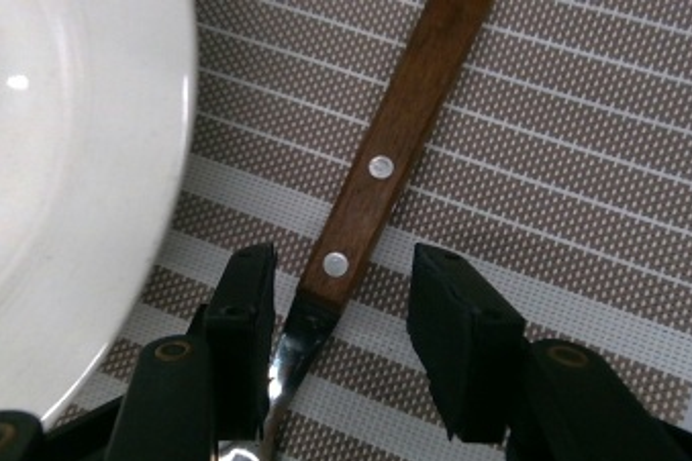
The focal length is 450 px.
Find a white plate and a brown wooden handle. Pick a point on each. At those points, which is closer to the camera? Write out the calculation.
White plate: pixel (31, 94), depth ≈ 12.7 cm
Brown wooden handle: pixel (427, 60), depth ≈ 9.9 cm
Comparison: 9.9 < 12.7
Answer: brown wooden handle
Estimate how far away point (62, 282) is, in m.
0.10
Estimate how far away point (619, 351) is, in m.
0.11
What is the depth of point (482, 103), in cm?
12.2
